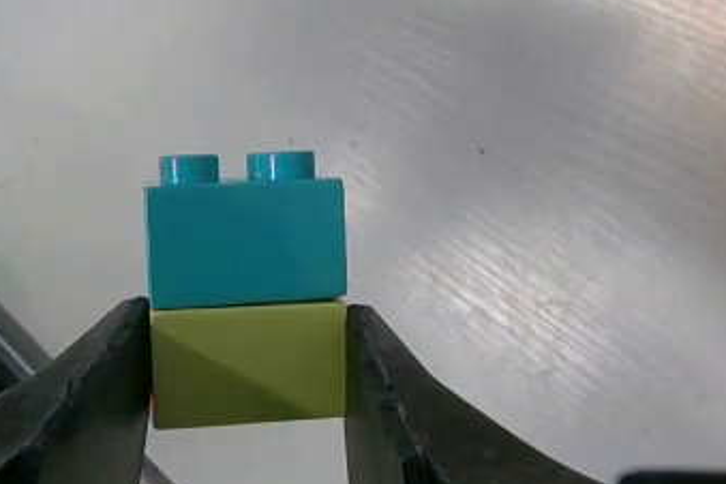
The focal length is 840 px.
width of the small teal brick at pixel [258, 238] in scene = 2 cm
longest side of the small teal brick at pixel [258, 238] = 3 cm
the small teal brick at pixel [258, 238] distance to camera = 13 cm
